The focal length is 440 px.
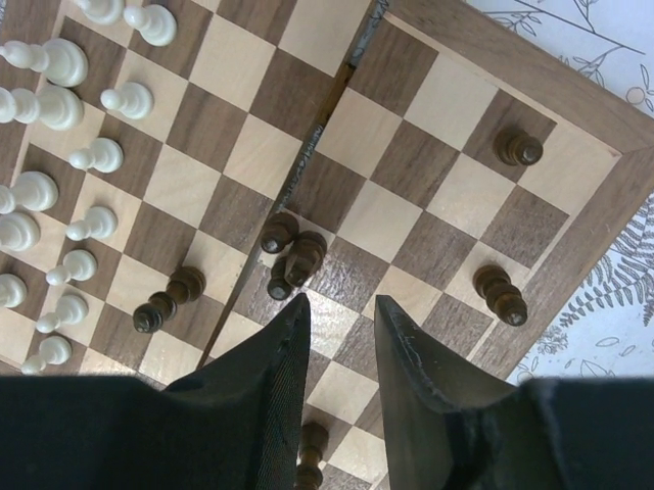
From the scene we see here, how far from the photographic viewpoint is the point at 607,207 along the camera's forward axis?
19.6 cm

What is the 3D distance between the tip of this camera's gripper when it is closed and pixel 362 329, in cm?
8.0

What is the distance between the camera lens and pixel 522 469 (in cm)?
3.5

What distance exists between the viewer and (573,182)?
0.194 metres

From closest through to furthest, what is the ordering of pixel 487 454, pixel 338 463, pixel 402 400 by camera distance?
1. pixel 487 454
2. pixel 402 400
3. pixel 338 463

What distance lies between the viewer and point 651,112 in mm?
205

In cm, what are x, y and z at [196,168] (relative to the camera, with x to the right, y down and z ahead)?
(-6.1, -3.6, 20.9)

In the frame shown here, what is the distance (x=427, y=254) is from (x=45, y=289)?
0.199m

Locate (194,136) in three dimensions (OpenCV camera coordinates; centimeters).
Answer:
(-6.0, -5.0, 20.5)

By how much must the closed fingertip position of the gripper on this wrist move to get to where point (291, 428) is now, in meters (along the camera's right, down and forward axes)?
(-0.013, 0.021, -0.050)

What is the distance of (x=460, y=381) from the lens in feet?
0.244

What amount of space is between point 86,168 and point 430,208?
16.5cm

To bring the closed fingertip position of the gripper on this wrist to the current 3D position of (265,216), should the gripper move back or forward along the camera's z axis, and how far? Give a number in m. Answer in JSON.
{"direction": "forward", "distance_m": 0.063}

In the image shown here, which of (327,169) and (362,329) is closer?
(327,169)

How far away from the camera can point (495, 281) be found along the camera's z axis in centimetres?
19.7

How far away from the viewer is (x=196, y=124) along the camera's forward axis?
8.01 inches

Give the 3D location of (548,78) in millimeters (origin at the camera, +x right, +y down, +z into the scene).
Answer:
(94, -71, 183)

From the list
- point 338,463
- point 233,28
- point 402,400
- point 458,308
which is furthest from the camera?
point 338,463

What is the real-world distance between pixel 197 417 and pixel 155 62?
0.193 meters

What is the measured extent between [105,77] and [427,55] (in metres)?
0.143

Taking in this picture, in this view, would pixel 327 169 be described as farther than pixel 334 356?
No

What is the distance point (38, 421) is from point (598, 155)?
0.715ft

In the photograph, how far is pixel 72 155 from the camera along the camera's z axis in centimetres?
19.0

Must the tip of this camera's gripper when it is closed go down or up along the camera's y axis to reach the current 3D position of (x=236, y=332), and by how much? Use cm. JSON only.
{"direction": "down", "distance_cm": 2.6}

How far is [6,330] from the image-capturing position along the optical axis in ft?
0.810

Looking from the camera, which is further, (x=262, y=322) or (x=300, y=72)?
(x=262, y=322)

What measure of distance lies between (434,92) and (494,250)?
7.8cm
